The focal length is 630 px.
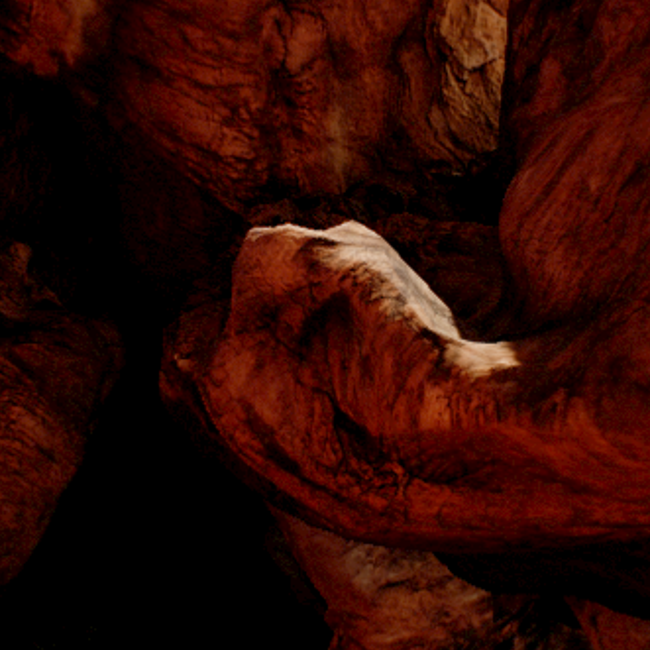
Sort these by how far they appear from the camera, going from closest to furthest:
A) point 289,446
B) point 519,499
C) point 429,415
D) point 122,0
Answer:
point 429,415 < point 519,499 < point 289,446 < point 122,0

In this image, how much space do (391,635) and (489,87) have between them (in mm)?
11510

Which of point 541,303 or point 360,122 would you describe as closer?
point 541,303

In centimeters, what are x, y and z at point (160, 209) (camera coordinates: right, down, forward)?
(-367, -264, 1440)

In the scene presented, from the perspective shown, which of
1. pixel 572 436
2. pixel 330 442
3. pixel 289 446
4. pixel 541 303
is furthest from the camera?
pixel 289 446

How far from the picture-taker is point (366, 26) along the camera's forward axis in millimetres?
12616

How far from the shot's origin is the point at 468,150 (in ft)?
46.5

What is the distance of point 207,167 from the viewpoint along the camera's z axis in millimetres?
13443

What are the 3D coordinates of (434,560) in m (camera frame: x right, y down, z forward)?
(2.22, 4.64, 12.44)

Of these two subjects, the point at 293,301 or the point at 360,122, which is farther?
the point at 360,122

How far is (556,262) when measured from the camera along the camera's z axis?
16.3 ft

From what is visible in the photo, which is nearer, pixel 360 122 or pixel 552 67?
pixel 552 67

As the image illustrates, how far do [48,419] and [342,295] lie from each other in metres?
10.6

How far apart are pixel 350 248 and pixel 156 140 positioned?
31.4 ft

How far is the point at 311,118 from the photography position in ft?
42.7

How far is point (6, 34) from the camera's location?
1343 cm

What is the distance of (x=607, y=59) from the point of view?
555 cm

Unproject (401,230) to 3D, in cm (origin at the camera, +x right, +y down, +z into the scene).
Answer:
(135, -163, 1068)

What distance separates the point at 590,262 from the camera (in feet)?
15.1

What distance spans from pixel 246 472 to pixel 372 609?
152 inches

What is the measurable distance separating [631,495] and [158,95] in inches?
481

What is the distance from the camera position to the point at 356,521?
7228 mm

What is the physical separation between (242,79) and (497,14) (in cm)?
580
